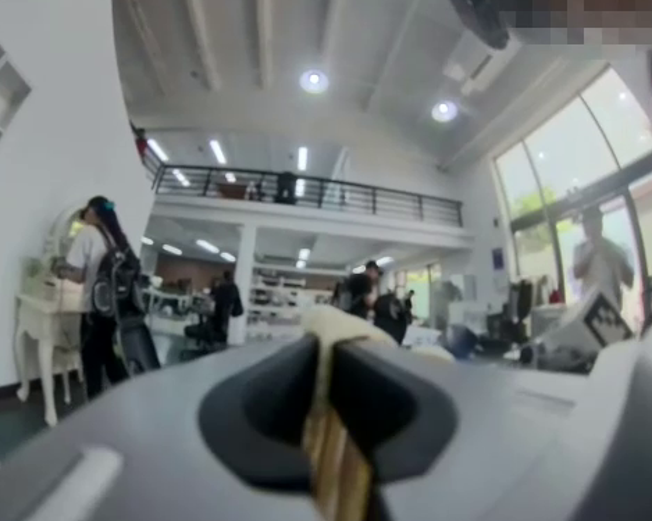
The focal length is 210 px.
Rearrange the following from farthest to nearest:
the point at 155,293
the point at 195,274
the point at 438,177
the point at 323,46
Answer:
1. the point at 195,274
2. the point at 155,293
3. the point at 438,177
4. the point at 323,46

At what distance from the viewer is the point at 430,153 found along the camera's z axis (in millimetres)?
5115

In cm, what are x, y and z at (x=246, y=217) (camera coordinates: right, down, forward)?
(-154.1, -81.6, 381.7)

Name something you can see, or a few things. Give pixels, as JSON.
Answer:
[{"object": "garment", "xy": [338, 471]}]

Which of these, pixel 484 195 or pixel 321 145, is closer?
pixel 484 195

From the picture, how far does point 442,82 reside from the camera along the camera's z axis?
333.8 centimetres

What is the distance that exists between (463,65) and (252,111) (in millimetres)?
4996

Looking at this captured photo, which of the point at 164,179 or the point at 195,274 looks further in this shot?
the point at 195,274

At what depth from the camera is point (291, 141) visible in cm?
513.5

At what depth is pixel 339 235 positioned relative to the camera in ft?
13.47

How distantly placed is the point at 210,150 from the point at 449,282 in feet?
26.09

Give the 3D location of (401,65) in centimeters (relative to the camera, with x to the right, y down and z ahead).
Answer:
(172.7, -422.1, 328.3)

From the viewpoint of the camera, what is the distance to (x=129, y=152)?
141.2 cm

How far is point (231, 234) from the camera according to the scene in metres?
4.94

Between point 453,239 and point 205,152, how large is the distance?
7.51m

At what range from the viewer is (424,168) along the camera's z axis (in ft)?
16.44

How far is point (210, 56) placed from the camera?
3021mm

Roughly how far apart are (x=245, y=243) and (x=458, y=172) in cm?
576.9
